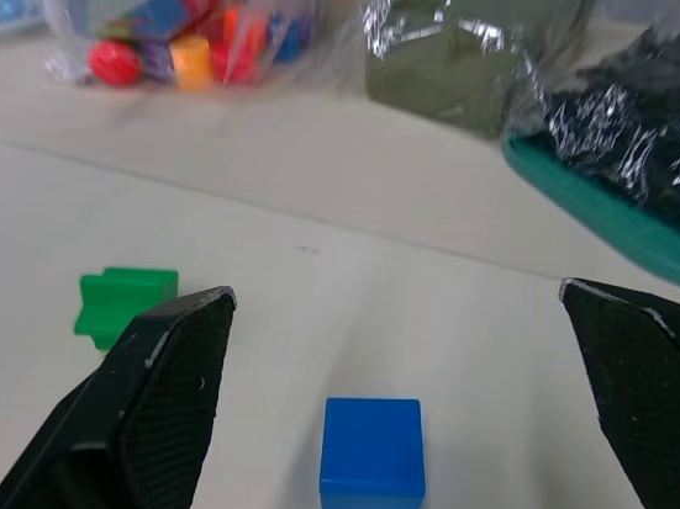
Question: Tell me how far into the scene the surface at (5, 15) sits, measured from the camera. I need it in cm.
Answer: It's roughly 46.8 cm from the lens.

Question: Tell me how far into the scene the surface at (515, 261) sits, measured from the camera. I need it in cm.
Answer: It's roughly 23.6 cm from the lens.

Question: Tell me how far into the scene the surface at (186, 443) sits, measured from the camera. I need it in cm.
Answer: It's roughly 7.6 cm from the lens.

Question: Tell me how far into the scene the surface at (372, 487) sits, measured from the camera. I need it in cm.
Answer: It's roughly 12.9 cm from the lens.

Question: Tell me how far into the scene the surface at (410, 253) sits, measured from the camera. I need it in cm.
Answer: It's roughly 23.8 cm from the lens.

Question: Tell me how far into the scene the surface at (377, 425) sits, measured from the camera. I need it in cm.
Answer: It's roughly 14.1 cm from the lens.

